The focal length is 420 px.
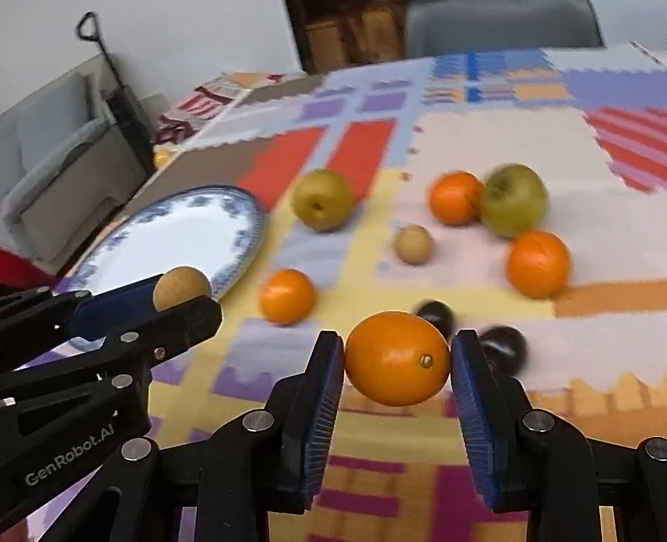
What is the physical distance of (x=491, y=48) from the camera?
2.062 ft

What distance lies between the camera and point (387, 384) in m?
0.116

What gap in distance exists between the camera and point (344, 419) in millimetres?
211

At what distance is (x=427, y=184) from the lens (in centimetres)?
34.8

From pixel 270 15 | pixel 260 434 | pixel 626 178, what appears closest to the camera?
pixel 260 434

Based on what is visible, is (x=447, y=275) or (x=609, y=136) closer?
(x=447, y=275)

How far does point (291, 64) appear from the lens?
164.1 centimetres

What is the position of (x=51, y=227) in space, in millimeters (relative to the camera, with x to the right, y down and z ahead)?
(-1320, -159, 1609)

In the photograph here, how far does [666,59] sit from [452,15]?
394 millimetres

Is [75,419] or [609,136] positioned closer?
[75,419]

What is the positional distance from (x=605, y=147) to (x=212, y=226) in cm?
38.3

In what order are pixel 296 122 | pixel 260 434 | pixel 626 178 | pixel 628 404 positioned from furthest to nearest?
pixel 296 122, pixel 626 178, pixel 628 404, pixel 260 434

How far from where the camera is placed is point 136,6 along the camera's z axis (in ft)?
5.116

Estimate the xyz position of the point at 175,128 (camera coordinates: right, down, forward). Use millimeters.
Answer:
(-596, -501, 1397)

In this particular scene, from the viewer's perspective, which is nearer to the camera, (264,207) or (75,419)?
(75,419)

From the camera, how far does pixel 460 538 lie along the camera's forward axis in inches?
5.86

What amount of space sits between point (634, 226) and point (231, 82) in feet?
5.559

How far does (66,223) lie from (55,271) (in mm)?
230

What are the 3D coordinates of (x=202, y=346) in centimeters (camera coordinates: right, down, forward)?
(-9.2, 5.3, 27.8)

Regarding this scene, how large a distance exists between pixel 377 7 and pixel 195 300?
55.45 inches

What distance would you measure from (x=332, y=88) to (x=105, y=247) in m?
0.422

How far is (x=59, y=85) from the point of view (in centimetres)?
178.4

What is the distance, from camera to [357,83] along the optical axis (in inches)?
23.91
